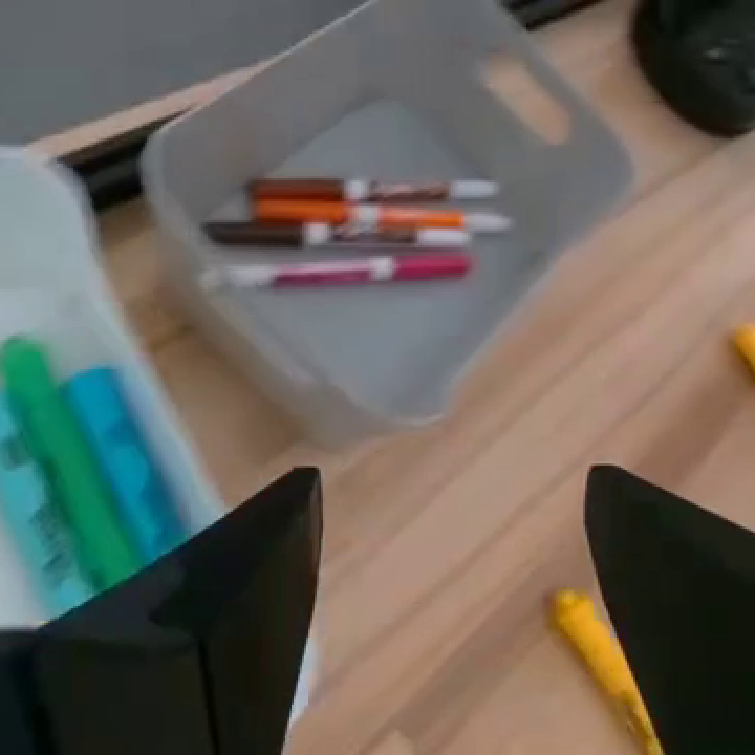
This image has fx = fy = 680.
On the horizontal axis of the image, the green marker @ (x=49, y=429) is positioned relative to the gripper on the left.
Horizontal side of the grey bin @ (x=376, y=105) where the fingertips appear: right
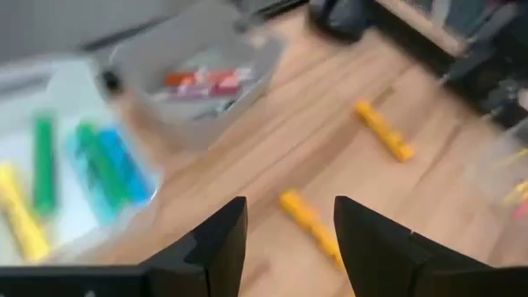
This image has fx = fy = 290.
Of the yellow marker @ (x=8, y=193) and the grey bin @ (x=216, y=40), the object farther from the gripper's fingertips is the grey bin.
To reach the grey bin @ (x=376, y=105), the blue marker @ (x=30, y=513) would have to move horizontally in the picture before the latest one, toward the right.
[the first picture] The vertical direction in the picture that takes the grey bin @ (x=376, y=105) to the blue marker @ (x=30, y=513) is down.
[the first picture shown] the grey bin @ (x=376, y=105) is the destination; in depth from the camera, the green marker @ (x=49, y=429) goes farther
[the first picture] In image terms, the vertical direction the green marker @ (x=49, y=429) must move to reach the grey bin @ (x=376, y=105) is up.
